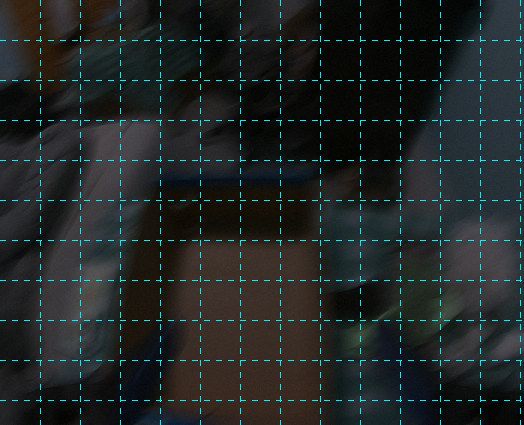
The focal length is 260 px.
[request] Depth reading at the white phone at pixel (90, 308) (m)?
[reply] 0.350
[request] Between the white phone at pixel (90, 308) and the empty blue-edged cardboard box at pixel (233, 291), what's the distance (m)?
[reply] 0.255
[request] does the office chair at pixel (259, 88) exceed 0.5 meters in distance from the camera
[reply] yes
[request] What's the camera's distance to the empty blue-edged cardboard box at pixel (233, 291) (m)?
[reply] 0.367
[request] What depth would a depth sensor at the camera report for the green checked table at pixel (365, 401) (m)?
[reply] 0.264
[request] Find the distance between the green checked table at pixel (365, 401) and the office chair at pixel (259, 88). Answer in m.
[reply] 1.174
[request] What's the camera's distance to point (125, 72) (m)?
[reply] 1.225
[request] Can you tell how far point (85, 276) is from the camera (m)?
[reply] 0.383
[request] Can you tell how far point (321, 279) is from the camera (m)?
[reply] 0.266
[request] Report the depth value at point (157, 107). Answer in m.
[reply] 1.419
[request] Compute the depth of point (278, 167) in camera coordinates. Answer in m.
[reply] 1.470
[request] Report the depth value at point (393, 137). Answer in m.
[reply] 1.102
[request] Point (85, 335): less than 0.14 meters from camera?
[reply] no
